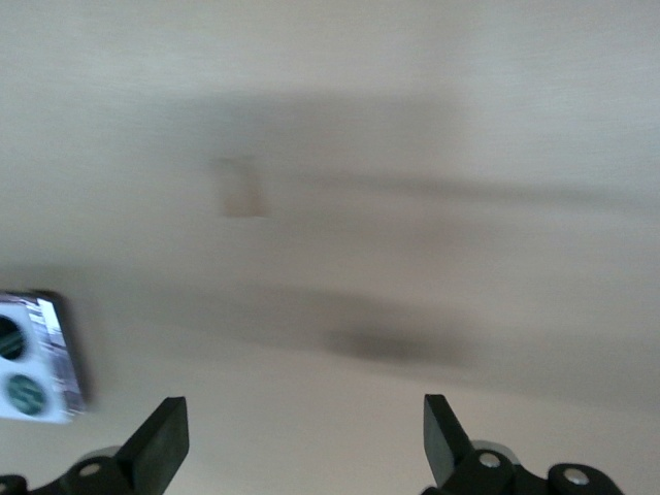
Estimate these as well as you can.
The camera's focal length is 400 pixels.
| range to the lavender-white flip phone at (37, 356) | 23.8 cm |
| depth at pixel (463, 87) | 15.7 cm |
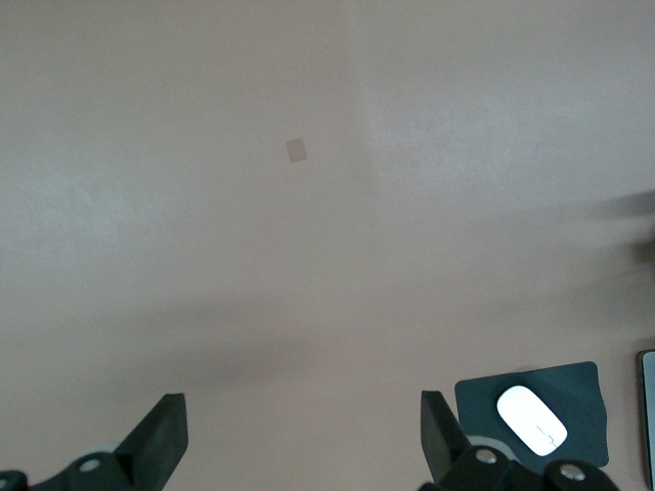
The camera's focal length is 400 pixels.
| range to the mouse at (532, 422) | 54.4 cm |
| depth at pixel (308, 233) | 54.7 cm |
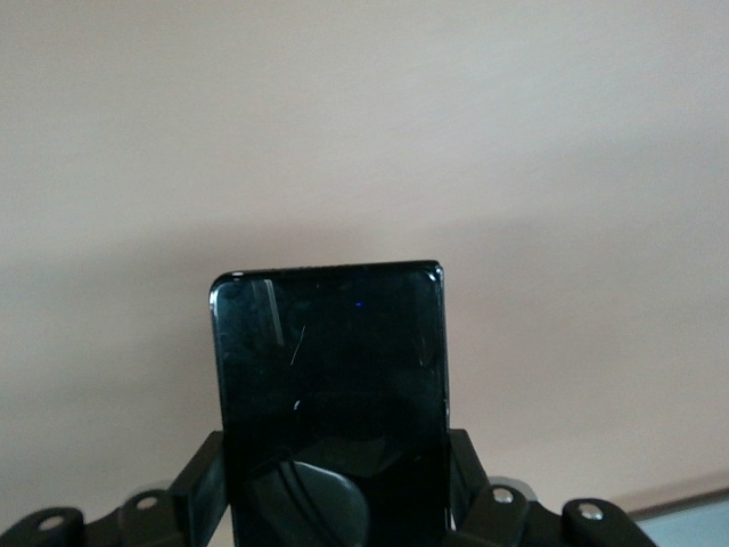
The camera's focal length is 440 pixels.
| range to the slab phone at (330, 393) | 13.9 cm |
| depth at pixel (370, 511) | 14.3 cm |
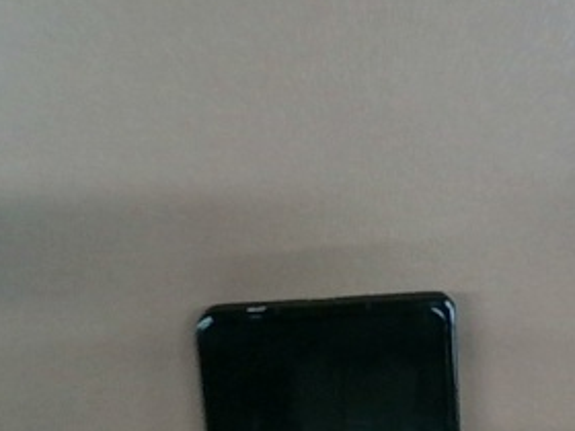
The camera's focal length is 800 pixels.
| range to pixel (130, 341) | 22.5 cm |
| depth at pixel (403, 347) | 21.4 cm |
